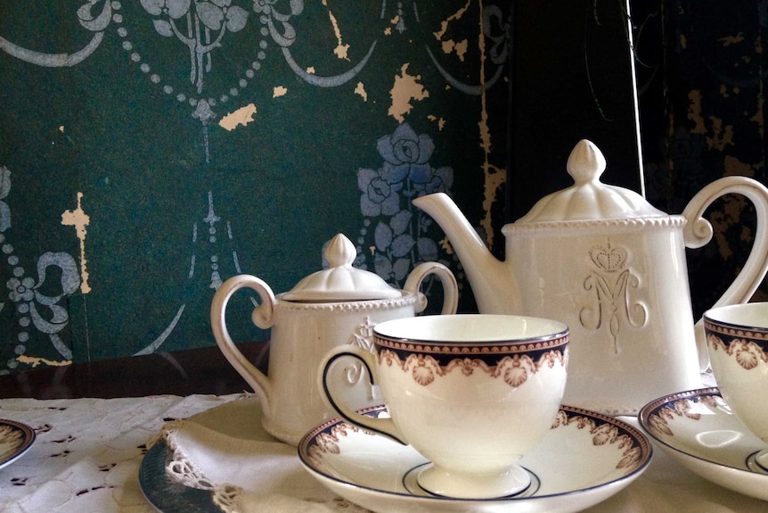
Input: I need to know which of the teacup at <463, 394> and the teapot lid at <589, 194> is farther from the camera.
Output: teapot lid
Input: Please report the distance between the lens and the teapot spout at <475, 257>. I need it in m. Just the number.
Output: 0.677
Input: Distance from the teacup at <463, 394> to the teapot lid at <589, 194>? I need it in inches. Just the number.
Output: 8.0
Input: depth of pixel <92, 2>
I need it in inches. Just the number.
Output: 39.5
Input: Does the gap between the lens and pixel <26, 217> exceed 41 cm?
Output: yes
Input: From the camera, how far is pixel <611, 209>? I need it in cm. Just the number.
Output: 63.5
